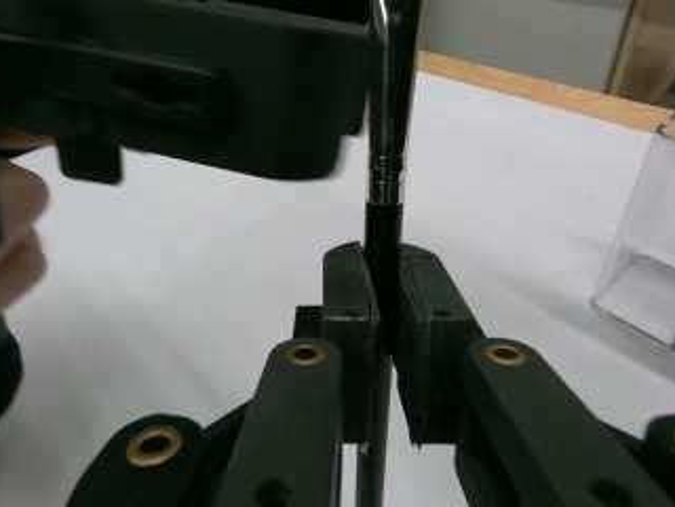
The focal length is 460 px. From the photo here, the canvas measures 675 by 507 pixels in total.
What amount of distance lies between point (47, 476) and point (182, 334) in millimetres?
87

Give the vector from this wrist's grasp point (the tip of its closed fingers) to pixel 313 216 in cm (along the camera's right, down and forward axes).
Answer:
(-2.6, -3.3, 21.4)

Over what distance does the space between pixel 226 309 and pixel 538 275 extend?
0.594ft

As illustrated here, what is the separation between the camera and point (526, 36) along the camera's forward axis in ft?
4.626

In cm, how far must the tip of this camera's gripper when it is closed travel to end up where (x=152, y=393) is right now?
16.7

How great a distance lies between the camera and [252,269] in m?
0.291

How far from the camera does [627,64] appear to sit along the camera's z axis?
1.264m

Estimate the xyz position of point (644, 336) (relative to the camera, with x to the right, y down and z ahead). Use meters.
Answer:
(0.152, 0.041, 0.226)

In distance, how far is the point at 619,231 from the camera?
0.690ft

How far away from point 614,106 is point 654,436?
48.1 centimetres

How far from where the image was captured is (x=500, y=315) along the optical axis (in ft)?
0.800

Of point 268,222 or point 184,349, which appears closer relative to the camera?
point 184,349

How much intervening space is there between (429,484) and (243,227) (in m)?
0.206

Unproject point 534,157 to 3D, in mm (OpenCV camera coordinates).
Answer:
(152, -74, 353)

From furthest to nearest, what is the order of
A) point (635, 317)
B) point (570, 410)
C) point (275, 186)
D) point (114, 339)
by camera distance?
1. point (275, 186)
2. point (114, 339)
3. point (635, 317)
4. point (570, 410)

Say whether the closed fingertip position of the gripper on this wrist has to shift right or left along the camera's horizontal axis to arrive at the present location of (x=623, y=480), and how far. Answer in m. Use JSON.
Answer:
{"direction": "right", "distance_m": 0.020}

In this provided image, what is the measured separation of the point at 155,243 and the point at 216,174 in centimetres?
8.9

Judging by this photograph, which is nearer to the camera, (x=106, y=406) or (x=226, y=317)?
(x=106, y=406)

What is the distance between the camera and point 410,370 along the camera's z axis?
0.267ft

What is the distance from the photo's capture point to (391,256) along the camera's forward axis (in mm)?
84

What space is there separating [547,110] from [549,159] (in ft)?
0.270

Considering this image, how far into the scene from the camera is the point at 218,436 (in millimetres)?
61

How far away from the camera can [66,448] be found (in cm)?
21.1

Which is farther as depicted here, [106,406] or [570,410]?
[106,406]

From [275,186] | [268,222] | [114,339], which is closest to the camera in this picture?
[114,339]

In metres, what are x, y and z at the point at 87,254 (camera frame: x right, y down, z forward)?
(-0.174, 0.001, 0.317)

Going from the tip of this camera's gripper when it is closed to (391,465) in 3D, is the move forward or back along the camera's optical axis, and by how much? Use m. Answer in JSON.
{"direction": "forward", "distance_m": 0.080}
